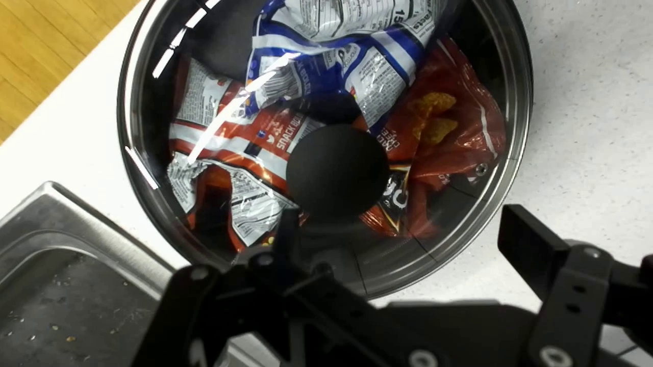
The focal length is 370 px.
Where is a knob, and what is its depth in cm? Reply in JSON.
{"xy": [336, 171], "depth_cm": 21.5}
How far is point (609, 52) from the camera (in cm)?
30.6
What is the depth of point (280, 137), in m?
0.27
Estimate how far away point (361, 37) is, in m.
0.25
